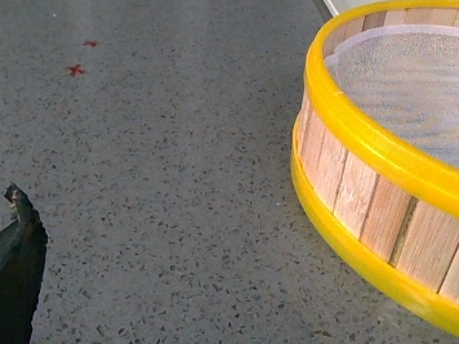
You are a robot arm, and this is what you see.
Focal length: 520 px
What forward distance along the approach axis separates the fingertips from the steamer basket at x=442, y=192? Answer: Close to 6.1 centimeters.
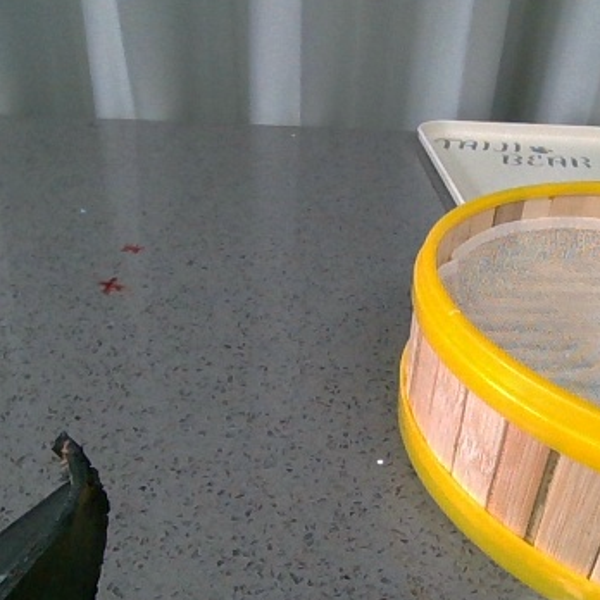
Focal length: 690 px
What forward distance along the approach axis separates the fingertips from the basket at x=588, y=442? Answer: Close to 6.2 centimeters.
